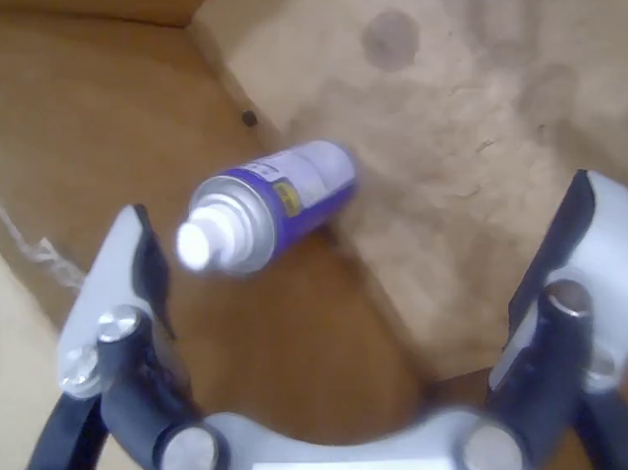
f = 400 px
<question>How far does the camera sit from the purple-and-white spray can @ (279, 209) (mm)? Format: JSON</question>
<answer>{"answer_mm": 168}</answer>
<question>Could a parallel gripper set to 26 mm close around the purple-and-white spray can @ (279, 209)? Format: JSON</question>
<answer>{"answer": false}</answer>
